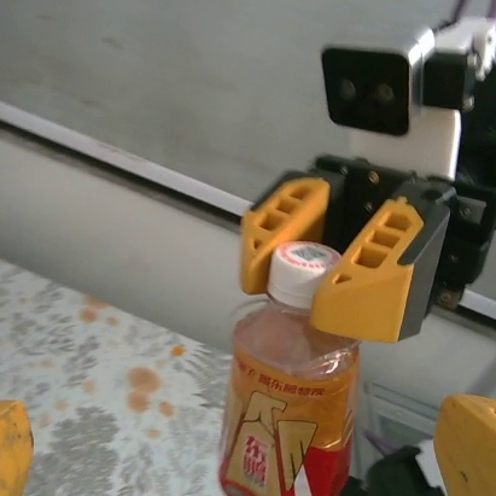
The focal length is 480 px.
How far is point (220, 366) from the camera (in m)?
0.733
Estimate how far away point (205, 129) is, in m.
0.736
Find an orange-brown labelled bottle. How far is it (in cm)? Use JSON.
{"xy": [289, 416], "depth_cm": 19.6}
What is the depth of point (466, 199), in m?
0.213
